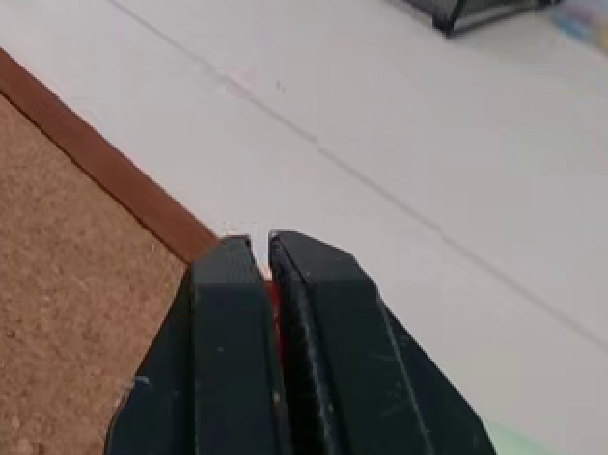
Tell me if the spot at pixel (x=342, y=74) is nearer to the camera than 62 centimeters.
Yep.

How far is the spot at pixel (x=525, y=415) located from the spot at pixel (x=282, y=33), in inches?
9.8 inches.

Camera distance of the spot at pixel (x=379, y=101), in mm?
404 millimeters.

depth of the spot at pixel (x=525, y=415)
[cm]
26.6 centimeters.

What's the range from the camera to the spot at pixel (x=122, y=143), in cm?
29.8 centimeters.

